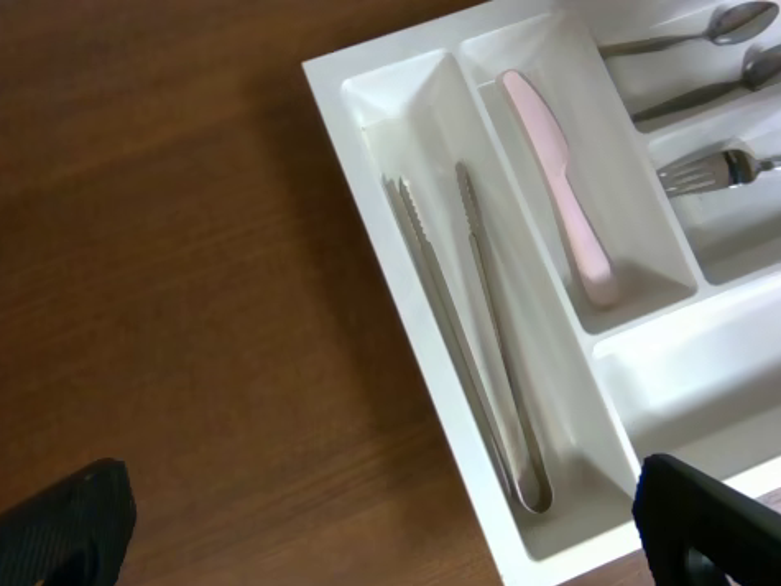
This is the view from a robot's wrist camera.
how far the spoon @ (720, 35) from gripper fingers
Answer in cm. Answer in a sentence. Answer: The spoon @ (720, 35) is 44.3 cm away.
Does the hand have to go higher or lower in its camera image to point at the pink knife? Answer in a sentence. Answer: It's up.
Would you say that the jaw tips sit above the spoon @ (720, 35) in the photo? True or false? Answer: False.
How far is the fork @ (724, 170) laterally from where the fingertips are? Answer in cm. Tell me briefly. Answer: Maybe 23.1 cm to the right.
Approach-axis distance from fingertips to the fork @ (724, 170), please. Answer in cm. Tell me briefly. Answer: 29.4 cm more.
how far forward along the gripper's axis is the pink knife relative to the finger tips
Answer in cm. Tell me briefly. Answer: 31.5 cm along the approach axis.
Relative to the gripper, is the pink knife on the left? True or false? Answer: false
